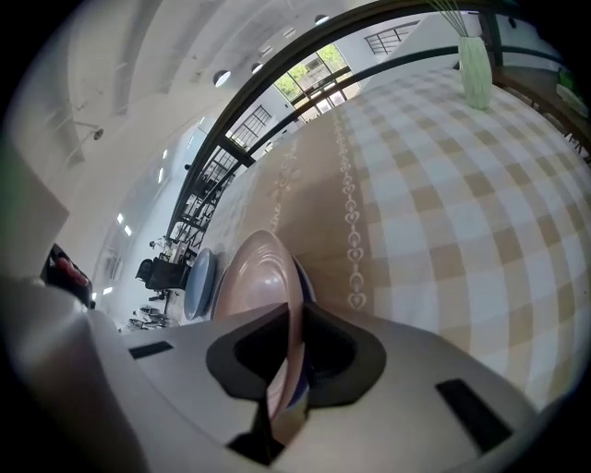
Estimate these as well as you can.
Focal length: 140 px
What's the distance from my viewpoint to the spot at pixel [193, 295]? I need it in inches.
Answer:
17.0 in.
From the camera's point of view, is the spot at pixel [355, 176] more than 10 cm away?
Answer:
Yep.
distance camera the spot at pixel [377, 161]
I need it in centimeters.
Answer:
18.5 cm.
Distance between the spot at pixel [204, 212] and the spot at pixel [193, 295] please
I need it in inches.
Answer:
157.2 in.
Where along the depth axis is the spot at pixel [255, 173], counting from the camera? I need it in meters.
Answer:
0.534 m.
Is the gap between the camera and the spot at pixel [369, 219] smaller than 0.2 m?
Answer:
Yep.
